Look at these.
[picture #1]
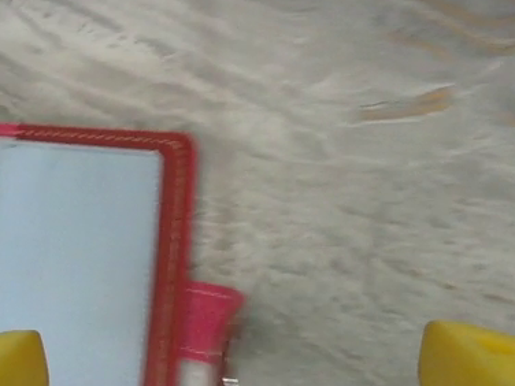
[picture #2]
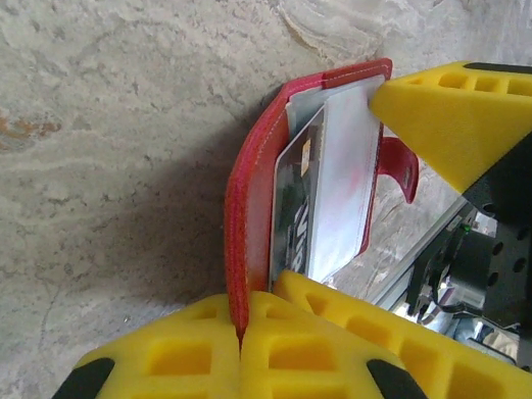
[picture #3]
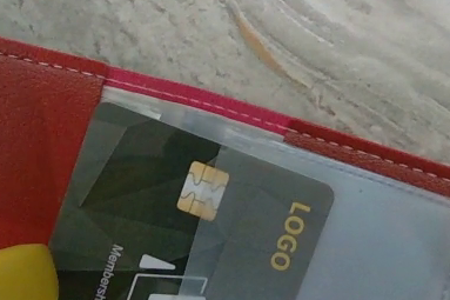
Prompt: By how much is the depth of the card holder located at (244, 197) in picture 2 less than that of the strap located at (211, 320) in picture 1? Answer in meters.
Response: 0.07 m

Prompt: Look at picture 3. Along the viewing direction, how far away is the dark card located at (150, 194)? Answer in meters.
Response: 0.10 m

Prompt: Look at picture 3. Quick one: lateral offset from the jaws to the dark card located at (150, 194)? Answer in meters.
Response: left: 0.03 m

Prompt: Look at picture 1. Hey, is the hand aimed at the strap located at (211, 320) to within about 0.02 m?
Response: no

